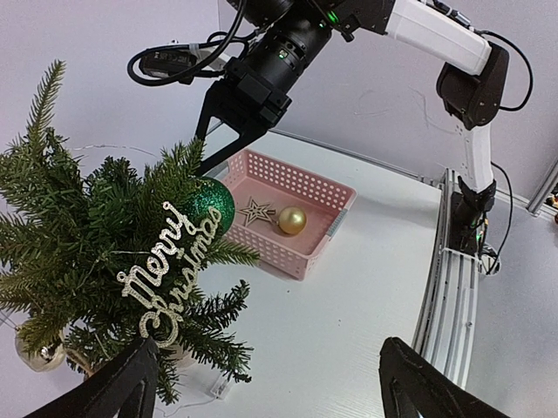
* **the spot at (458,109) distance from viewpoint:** 36.8cm.
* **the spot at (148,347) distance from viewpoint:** 8.7cm.
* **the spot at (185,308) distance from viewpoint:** 20.4cm.
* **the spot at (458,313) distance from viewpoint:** 45.8cm.
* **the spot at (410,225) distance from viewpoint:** 63.3cm.
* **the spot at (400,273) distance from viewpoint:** 54.4cm.
